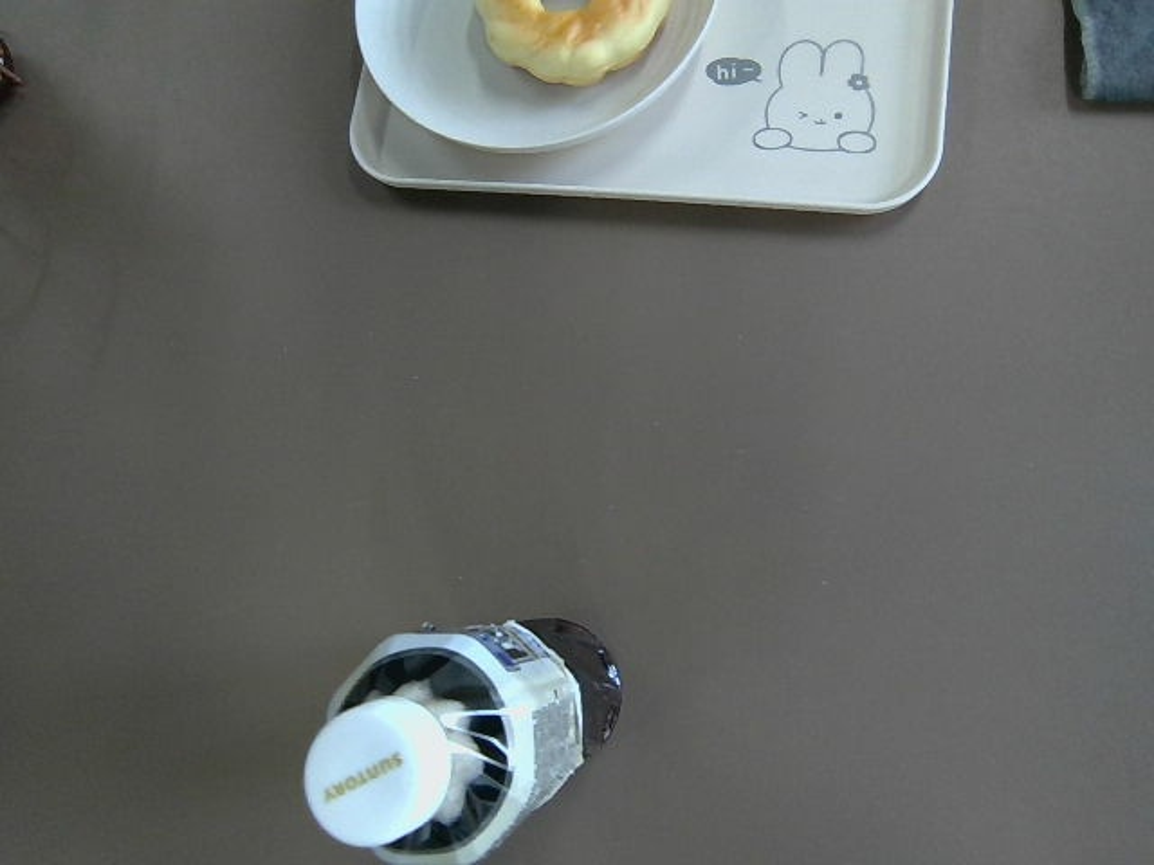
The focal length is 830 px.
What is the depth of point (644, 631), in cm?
38.4
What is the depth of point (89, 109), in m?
0.509
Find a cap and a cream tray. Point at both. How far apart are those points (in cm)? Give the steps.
Cap: pixel (379, 764), depth ≈ 20.7 cm
Cream tray: pixel (806, 107), depth ≈ 42.1 cm
Offset in the image plane ≈ 29.6 cm
Depth offset = 42.1 - 20.7 = 21.4 cm
Distance = √(offset in the image plane² + depth offset²) = √(29.6² + 21.4²) = 36.5 cm
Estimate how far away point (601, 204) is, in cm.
43.2
